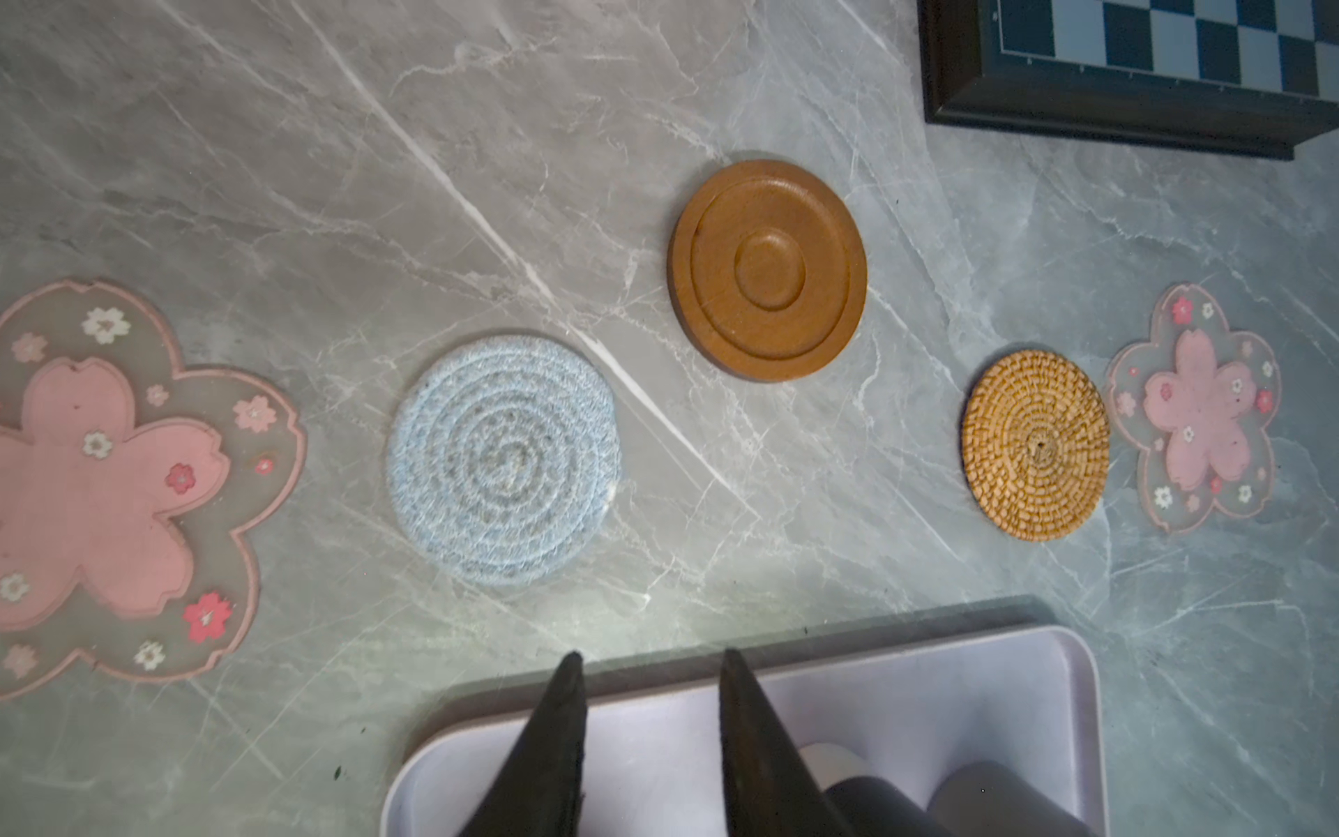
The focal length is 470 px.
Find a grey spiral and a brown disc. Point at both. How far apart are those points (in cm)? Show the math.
Grey spiral: pixel (504, 461), depth ≈ 21.7 cm
Brown disc: pixel (768, 269), depth ≈ 25.1 cm
Gap across the image ≈ 15.9 cm
Depth gap = 25.1 − 21.7 = 3.4 cm
Straight-line distance = √(gap across the image² + depth gap²) = √(15.9² + 3.4²) = 16.3 cm
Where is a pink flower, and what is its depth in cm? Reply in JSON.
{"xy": [109, 478], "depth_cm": 18.9}
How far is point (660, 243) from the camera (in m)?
0.244
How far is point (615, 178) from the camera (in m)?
0.240
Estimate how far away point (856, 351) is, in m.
0.265
